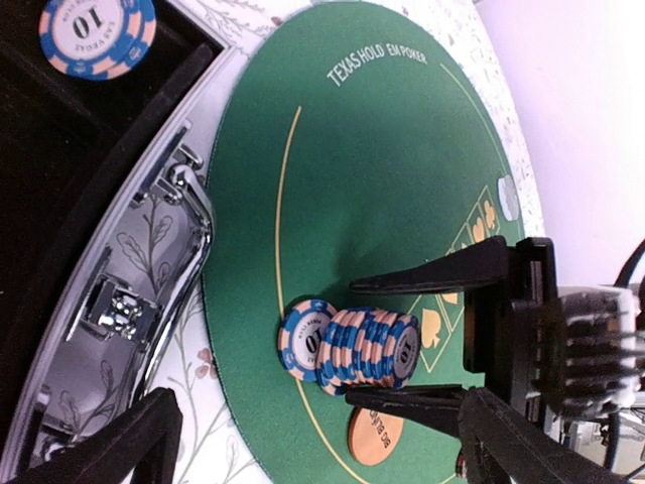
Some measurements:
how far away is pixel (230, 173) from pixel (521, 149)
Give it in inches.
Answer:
approx. 23.1 inches
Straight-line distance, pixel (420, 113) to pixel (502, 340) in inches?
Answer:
approx. 7.8 inches
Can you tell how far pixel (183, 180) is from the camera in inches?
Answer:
approx. 4.1 inches
